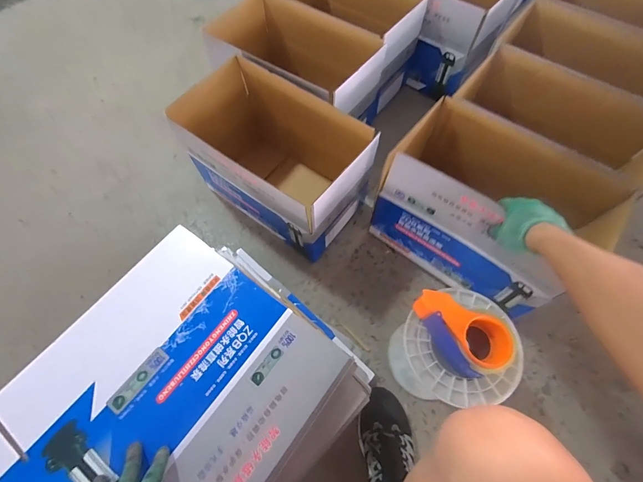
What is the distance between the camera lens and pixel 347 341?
2.176 feet

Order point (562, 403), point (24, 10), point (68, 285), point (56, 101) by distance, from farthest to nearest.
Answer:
point (24, 10) > point (56, 101) > point (68, 285) > point (562, 403)

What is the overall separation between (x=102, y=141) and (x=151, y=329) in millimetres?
689

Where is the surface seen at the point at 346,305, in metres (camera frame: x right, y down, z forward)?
(0.062, 0.159, 0.790)

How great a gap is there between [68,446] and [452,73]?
3.946ft

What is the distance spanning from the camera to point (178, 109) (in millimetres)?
709

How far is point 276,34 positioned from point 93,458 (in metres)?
1.053

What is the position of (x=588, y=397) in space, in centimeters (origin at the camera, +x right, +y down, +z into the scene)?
(57.5, 33.9, 69.3)

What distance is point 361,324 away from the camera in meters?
0.773

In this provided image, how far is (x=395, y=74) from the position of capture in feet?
3.211

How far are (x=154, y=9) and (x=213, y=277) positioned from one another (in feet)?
4.089

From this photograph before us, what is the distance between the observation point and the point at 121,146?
973 mm

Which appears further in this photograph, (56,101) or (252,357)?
(56,101)

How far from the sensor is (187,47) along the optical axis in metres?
1.176

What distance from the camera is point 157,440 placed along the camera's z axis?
0.464m

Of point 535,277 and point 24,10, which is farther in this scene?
point 24,10

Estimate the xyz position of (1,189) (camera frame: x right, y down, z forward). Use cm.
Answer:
(-92.7, -15.0, 92.8)

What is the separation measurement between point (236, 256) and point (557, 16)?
0.987 meters

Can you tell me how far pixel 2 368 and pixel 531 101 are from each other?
4.733 ft

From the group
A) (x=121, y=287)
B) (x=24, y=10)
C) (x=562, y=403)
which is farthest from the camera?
(x=24, y=10)

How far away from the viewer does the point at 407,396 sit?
27.55 inches

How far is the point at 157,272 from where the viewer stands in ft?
2.030

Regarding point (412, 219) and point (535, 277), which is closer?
point (535, 277)
